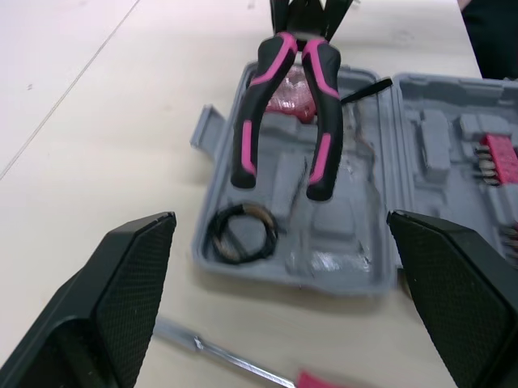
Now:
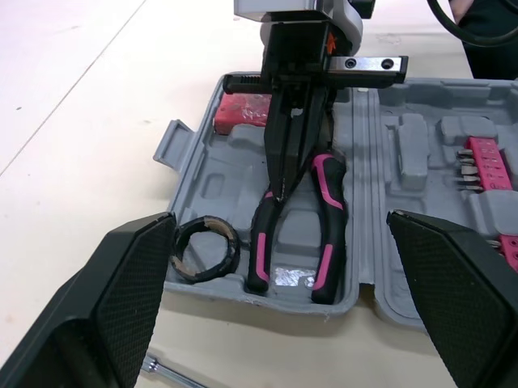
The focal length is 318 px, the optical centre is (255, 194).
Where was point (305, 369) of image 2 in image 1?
[343, 343]
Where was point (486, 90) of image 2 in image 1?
[500, 91]
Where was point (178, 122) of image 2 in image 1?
[211, 107]
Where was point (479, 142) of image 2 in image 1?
[495, 139]
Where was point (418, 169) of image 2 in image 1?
[441, 162]
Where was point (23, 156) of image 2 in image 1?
[37, 136]
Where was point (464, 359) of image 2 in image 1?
on the gripper
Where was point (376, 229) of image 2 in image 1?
hidden
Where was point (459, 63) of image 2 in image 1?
[468, 62]
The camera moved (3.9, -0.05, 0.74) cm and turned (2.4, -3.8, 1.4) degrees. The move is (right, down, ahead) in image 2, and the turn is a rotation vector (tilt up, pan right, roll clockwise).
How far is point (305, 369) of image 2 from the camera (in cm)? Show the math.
Match in image 1: (343, 343)
Lens distortion: small
With the camera's turn undone = (343, 343) rotated by (-2.4, 3.8, -1.4) degrees = (372, 360)
Disparity in x = 372 − 305 = 67 px
Pixels from centre = 372 − 255 = 117 px
Depth = (focal length × move right − pixels from centre × move ahead) ÷ disparity = (318 × 3.9 − 117 × 0.74) ÷ 67 = (1240.2 − 86.58) ÷ 67 = 1153.62 ÷ 67 = 17.2 cm
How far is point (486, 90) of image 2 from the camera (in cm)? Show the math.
Match in image 1: (500, 91)
Lens distortion: too large to triangulate
Estimated depth ≈ 23.3 cm
